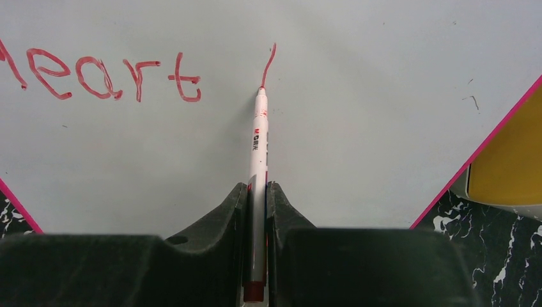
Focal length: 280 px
**I'm checking: the spot at pixel [142, 165] further than 10 centimetres from the camera? (yes/no)**
Yes.

**The spot at pixel [215, 233] to the spot at pixel [503, 226], how far? No need to be exact. Don't use digits.**
Fifty-three centimetres.

**What's the depth to the spot at pixel [215, 233]? No need to be exact. Don't use digits.**
Eight centimetres.

**Which has more distance from the camera: the spot at pixel [495, 80] or the spot at pixel [503, 226]?**
The spot at pixel [503, 226].

